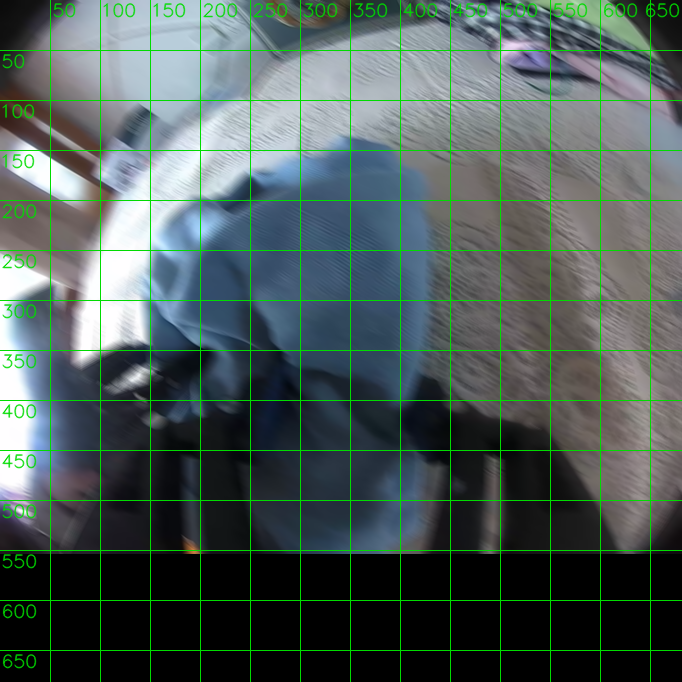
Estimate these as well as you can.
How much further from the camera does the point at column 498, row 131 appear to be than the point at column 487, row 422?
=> 7.2 cm
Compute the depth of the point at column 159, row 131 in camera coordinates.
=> 51.0 cm
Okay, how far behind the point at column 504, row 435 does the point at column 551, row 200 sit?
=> 5.3 cm
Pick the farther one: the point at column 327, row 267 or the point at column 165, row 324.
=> The point at column 165, row 324
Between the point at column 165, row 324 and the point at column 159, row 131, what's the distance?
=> 71.5 cm
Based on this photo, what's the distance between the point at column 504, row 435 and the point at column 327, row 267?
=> 8.5 cm
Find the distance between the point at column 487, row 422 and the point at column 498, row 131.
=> 18.6 cm
